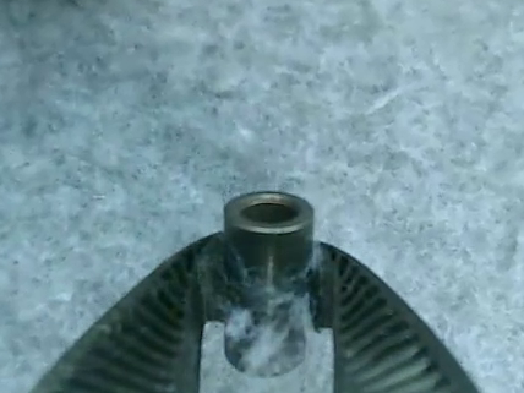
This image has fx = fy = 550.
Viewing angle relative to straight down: 3 degrees
